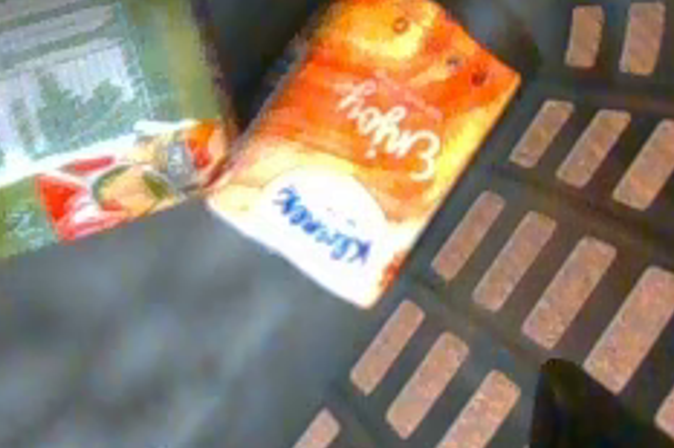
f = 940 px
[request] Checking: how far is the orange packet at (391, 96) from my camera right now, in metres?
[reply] 0.243 metres
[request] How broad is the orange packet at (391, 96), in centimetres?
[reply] 5.3 centimetres
